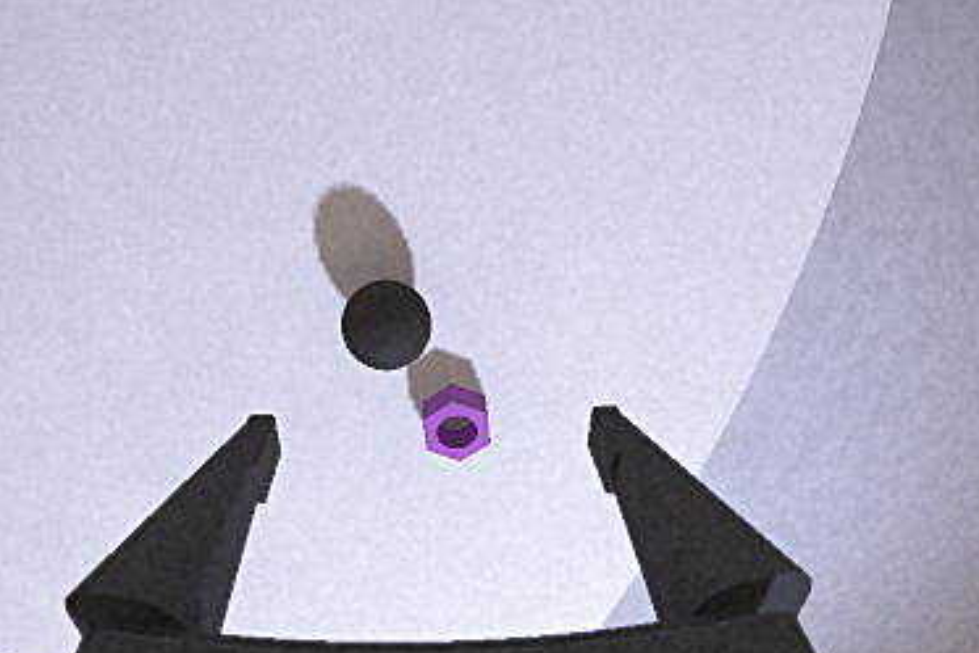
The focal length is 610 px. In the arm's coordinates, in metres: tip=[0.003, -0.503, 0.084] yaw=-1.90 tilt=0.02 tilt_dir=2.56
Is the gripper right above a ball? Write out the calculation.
Ball: at (387, 323)
Where the gripper would land: (431, 259)
Error right in the picture ≈ -0.018 m
Error up in the picture ≈ -0.013 m
Picture right, in the arm's axes = (cos(yaw), sin(yaw)) = (cos(-1.90), sin(-1.90)) = (-0.323, -0.946)
Picture up, in the arm's axes = (-sin(yaw), cos(yaw)) = (0.946, -0.323)
Move = error right × picture right + error up × picture up = -0.018 × (-0.323, -0.946) + (-0.013) × (0.946, -0.323) = (-0.006, 0.021) m
Goal = tip + move = (0.003, -0.503) + (-0.006, 0.021) = (-0.003, -0.482) m
Length of the move = √((-0.006)² + 0.021²) = 0.022 m
Lined up (within 0.02 m)? 0.022 ≥ 0.02, so no
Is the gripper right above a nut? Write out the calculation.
Nut: at (463, 436)
Where the gripper would land: (431, 259)
Error right in the picture ≈ 0.015 m
Error up in the picture ≈ -0.093 m
Picture right, in the arm's axes = (cos(yaw), sin(yaw)) = (cos(-1.90), sin(-1.90)) = (-0.323, -0.946)
Picture up, in the arm's axes = (-sin(yaw), cos(yaw)) = (0.946, -0.323)
Move = error right × picture right + error up × picture up = 0.015 × (-0.323, -0.946) + (-0.093) × (0.946, -0.323) = (-0.093, 0.016) m
Goal = tip + move = (0.003, -0.503) + (-0.093, 0.016) = (-0.090, -0.487) m
Length of the move = √((-0.093)² + 0.016²) = 0.094 m
Lined up (within 0.02 m)? 0.094 ≥ 0.02, so no
